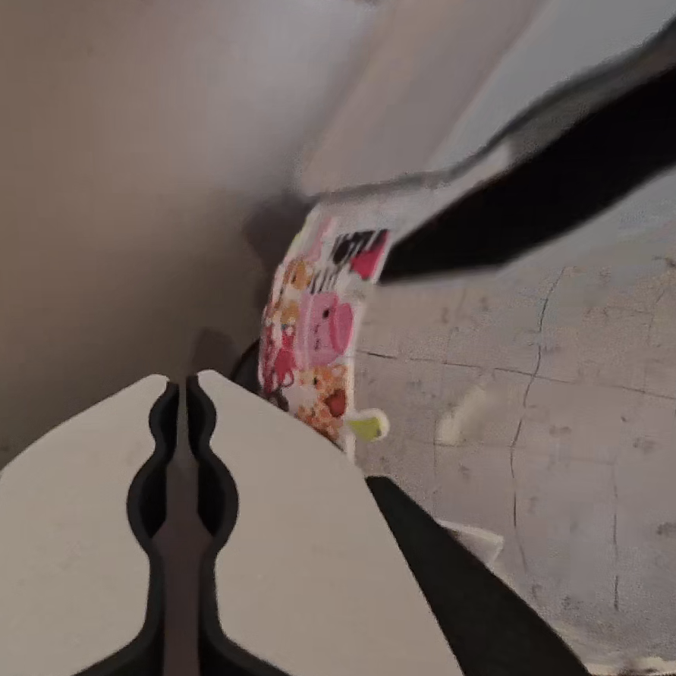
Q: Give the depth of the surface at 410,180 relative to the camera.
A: I'd estimate 0.093 metres.
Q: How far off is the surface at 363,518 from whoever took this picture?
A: 0.088 metres, roughly.
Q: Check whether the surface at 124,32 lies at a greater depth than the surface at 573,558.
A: Yes.
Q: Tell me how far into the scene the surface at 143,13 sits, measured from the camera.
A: Maybe 0.229 metres.
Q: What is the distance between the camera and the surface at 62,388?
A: Maybe 0.149 metres.
